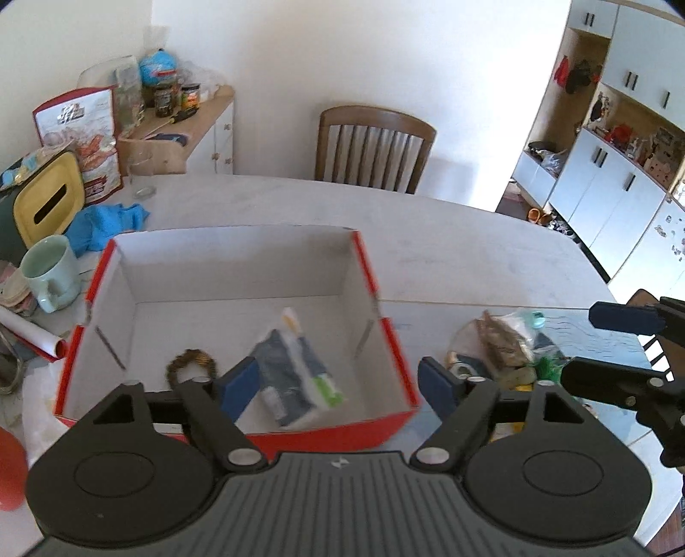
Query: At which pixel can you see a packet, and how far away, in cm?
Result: (296,364), 28.1 centimeters
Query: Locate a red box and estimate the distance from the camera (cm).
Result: (377,422), 21.6 centimeters
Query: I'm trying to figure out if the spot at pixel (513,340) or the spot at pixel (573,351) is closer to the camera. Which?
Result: The spot at pixel (513,340).
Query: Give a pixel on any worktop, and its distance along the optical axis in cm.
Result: (471,240), 58.6 centimeters
